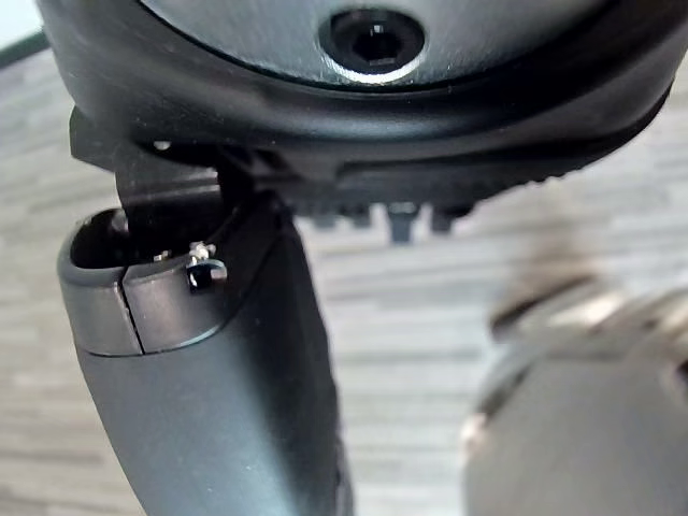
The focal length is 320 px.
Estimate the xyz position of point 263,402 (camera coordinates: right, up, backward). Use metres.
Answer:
(-0.017, -0.027, -0.062)

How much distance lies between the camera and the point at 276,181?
6.6cm

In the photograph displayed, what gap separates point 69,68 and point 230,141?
3.1cm

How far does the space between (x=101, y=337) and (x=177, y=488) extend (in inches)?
1.42

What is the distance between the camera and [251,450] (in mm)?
63

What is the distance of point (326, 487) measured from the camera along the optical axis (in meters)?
0.078

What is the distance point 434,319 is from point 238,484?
60.1 centimetres

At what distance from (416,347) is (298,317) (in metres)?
0.607

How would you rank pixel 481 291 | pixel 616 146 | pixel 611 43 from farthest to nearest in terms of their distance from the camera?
pixel 481 291, pixel 616 146, pixel 611 43

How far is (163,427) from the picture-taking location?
0.060 meters

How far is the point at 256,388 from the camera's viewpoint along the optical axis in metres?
0.061

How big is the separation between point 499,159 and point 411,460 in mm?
707

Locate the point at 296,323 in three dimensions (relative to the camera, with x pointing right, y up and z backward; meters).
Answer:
(-0.012, -0.013, -0.069)

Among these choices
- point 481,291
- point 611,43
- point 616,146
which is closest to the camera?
point 611,43

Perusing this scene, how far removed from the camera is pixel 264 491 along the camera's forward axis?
6.5 cm

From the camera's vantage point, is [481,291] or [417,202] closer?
[417,202]

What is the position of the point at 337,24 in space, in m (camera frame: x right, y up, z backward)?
(-0.002, 0.032, -0.044)

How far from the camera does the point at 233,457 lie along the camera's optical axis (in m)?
0.062

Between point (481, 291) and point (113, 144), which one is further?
point (481, 291)

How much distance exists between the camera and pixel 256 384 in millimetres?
61

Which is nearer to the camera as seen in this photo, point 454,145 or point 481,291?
point 454,145

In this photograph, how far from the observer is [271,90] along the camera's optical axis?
0.049 m

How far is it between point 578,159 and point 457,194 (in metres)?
0.026
